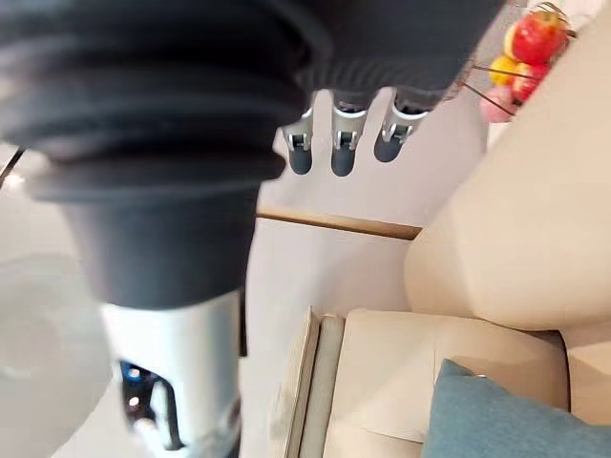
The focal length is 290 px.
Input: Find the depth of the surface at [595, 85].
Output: Close to 17.2 cm.
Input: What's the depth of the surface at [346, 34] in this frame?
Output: I'd say 6.8 cm.
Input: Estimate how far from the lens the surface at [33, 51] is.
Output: Its depth is about 4.3 cm.
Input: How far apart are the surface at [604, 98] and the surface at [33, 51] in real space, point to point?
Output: approx 26.6 cm
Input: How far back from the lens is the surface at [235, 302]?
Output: Around 7.1 cm.
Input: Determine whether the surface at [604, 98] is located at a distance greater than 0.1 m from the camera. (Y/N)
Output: Y.
